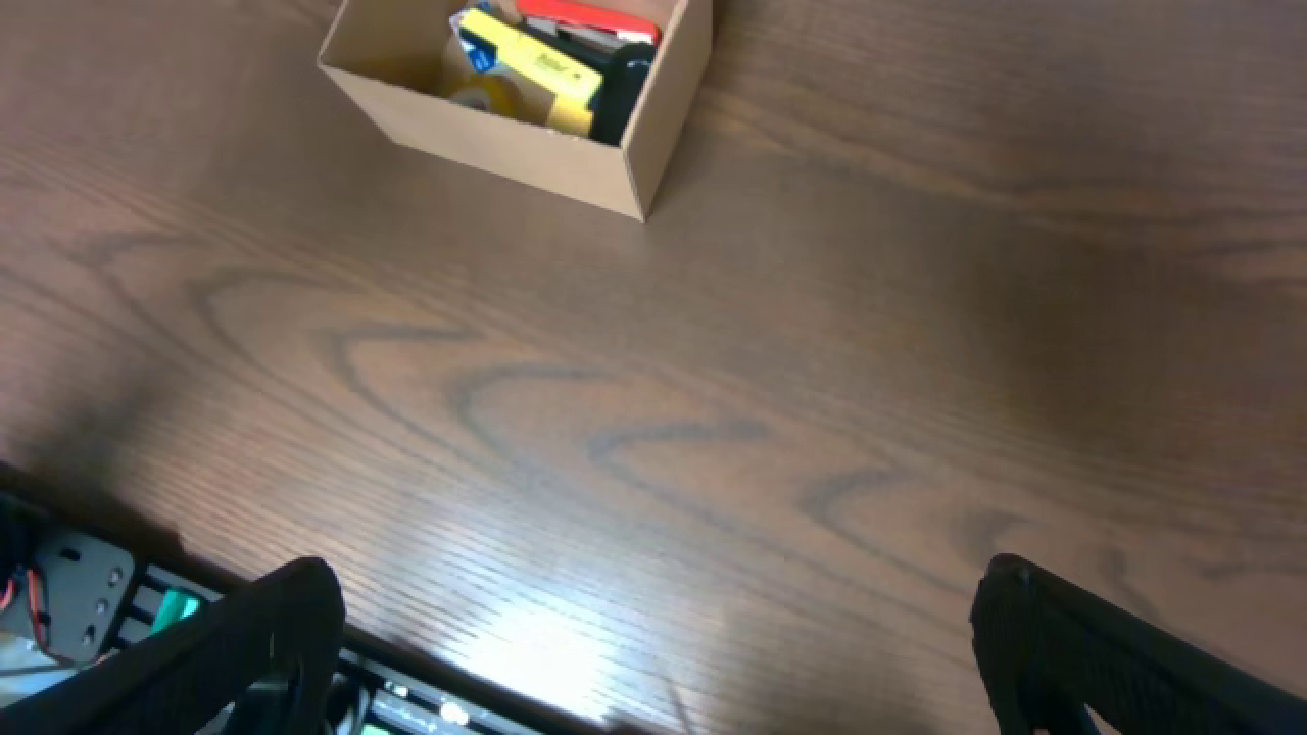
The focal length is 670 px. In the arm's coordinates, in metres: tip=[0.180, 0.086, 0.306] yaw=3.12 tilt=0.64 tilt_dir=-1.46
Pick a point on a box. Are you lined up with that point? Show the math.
Box: pixel (393, 58)
Going straight down, the gripper lands at: (699, 525)
Offset right in the image: about -0.196 m
Offset up in the image: about 0.296 m
Image right, in the arm's axes = (cos(yaw), sin(yaw)) = (cos(3.12), sin(3.12)) = (-1.000, 0.022)
Image up, in the arm's axes = (-sin(yaw), cos(yaw)) = (-0.022, -1.000)
Move = offset right * image right + offset up * image up = -0.196 * (-1.000, 0.022) + 0.296 * (-0.022, -1.000) = (0.189, -0.300) m
New position = tip + move = (0.180, 0.086) + (0.189, -0.300) = (0.369, -0.214) m
Length of the move = sqrt(0.189^2 + (-0.300)^2) = 0.355 m
Lined up (within 0.02 m)? 0.355 >= 0.02, so no
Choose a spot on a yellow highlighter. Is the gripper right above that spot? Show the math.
Yellow highlighter: pixel (527, 58)
Going straight down, the gripper lands at: (699, 525)
Offset right in the image: about -0.110 m
Offset up in the image: about 0.300 m
Image right, in the arm's axes = (cos(yaw), sin(yaw)) = (cos(3.12), sin(3.12)) = (-1.000, 0.022)
Image up, in the arm's axes = (-sin(yaw), cos(yaw)) = (-0.022, -1.000)
Move = offset right * image right + offset up * image up = -0.110 * (-1.000, 0.022) + 0.300 * (-0.022, -1.000) = (0.103, -0.302) m
New position = tip + move = (0.180, 0.086) + (0.103, -0.302) = (0.283, -0.216) m
Length of the move = sqrt(0.103^2 + (-0.302)^2) = 0.319 m
Lined up (within 0.02 m)? 0.319 >= 0.02, so no
